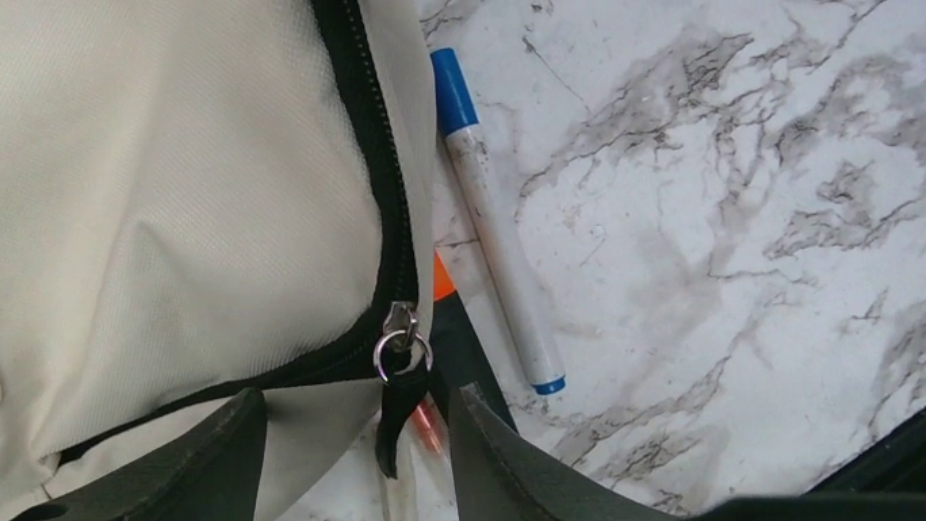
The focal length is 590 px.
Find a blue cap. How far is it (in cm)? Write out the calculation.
Pixel: (452, 96)
Edge pixels: (434, 50), (460, 127)
Span in the image = sqrt((460 - 434)^2 + (127 - 50)^2) = 81 px
True span ≈ 3.1 cm
Depth = focal length * true span / span in the image = 590 * 3.1 / 81 = 22.6 cm
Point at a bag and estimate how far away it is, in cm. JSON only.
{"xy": [118, 186], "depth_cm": 16.5}
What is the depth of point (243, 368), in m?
0.157
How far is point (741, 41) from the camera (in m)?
0.266
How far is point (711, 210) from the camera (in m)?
0.267
